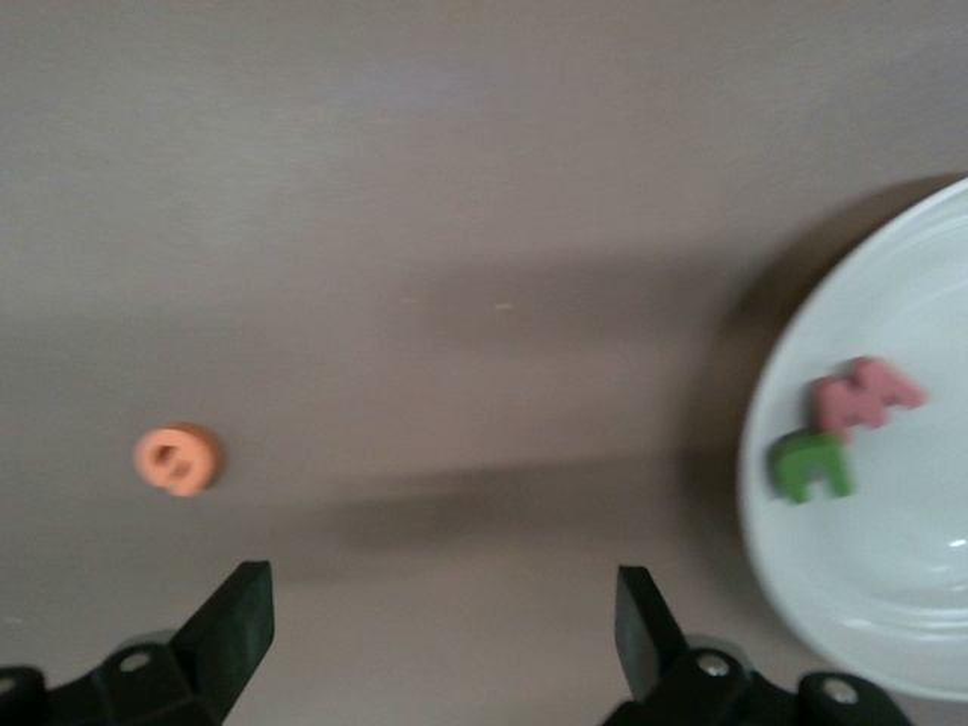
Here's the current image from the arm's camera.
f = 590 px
Q1. Ignoring left-right and up-down, how far ahead of the fingers along the tool axis is the beige plate located at 894,560? Round it.
A1. 6 centimetres.

Q2. Need the left-right offset of the beige plate located at 894,560 wrt the fingertips. Round it.
A2. Right: 17 centimetres.

